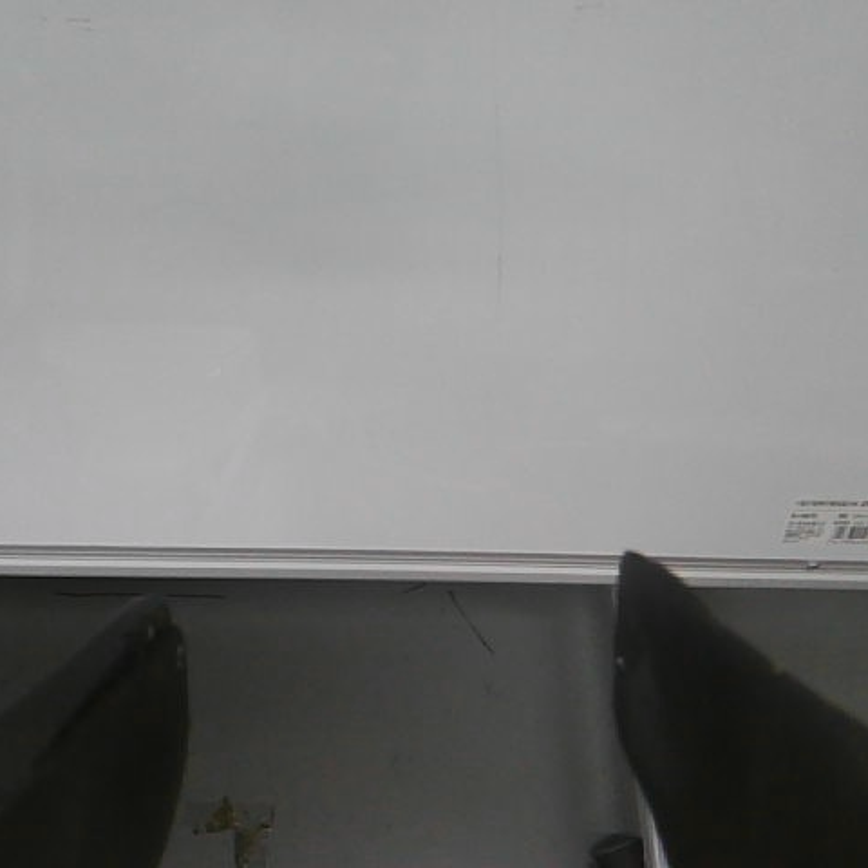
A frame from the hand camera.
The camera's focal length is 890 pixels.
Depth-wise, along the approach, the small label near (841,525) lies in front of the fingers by 0.289 m.
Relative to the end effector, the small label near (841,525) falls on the right.
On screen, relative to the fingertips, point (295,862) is lower.
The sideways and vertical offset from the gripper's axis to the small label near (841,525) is 0.212 m right and 0.131 m down.
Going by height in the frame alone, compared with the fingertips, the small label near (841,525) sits higher.
